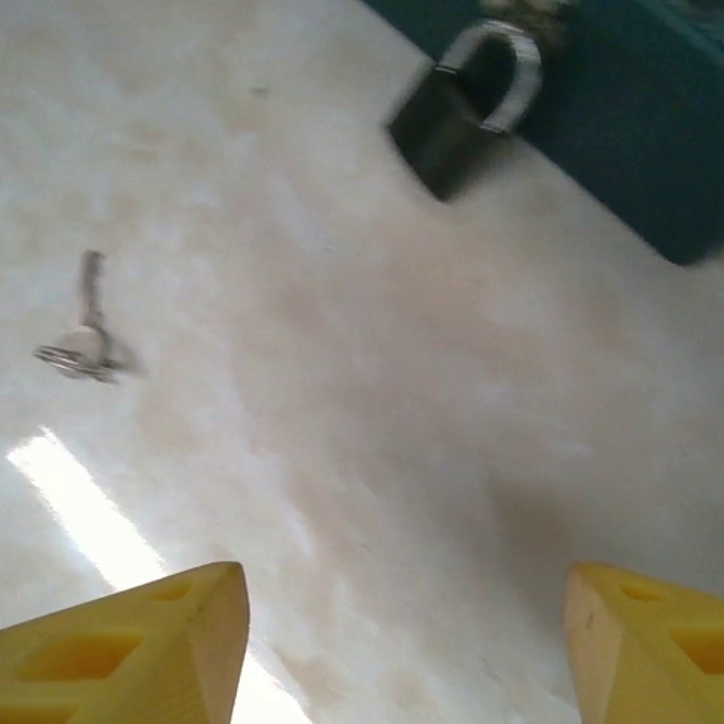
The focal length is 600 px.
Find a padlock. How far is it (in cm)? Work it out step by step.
Location: (441, 134)
Edge pixels: (408, 163), (529, 37)
Size in the image = √((529 - 408)² + (163 - 37)²) = 175 px
Physical size ≈ 4.8 cm
Distance from the camera = focal length × physical size / size in the image = 600 × 4.8 / 175 = 16.5 cm
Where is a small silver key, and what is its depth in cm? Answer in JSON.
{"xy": [79, 355], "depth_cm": 18.0}
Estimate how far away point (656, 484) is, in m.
0.180
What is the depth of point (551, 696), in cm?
16.9
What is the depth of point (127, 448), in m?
0.176
